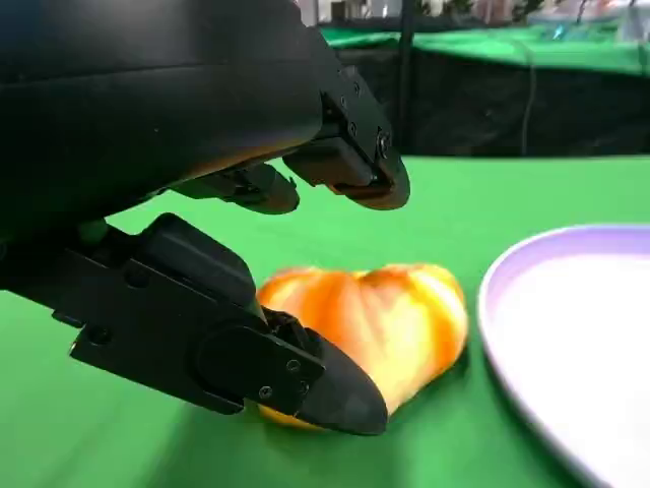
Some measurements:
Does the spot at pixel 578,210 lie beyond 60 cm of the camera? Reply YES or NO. NO.
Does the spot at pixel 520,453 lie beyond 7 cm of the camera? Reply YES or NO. YES.
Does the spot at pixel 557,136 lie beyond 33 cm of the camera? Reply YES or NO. YES.
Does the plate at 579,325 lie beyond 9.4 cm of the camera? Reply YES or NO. YES.
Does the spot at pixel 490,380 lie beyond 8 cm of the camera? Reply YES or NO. YES.
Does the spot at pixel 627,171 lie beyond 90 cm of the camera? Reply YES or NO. NO.
